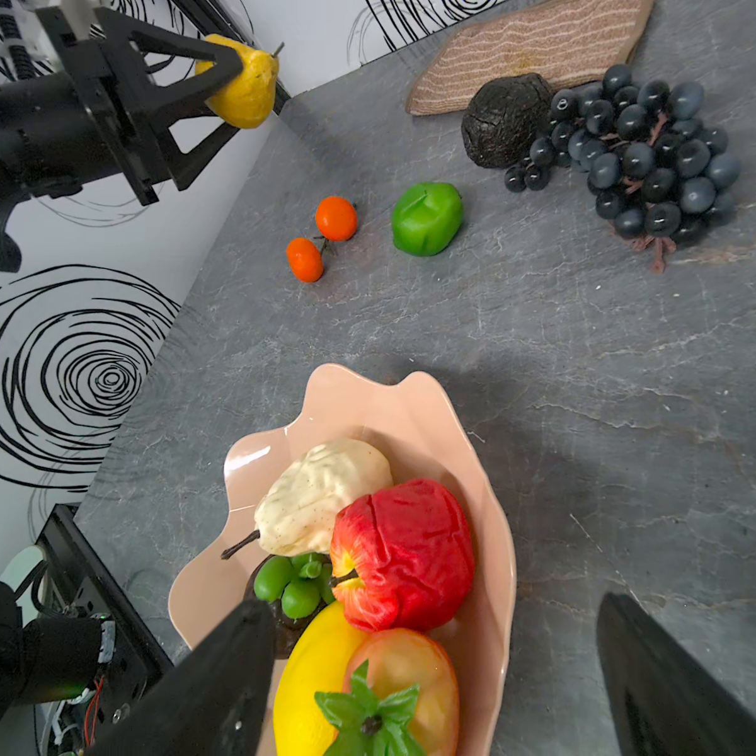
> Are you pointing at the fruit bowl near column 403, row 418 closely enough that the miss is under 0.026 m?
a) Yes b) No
b) No
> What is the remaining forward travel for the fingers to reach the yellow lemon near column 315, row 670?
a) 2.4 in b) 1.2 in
a) 2.4 in
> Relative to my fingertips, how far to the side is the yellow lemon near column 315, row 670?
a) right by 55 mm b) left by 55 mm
b) left by 55 mm
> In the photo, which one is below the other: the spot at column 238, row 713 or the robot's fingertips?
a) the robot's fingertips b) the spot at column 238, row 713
b) the spot at column 238, row 713
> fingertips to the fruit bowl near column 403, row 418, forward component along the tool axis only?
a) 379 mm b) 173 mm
b) 173 mm
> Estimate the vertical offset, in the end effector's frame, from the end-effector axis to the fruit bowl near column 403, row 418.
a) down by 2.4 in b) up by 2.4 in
a) down by 2.4 in
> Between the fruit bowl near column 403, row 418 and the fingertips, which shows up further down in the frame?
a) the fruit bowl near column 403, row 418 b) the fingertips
b) the fingertips
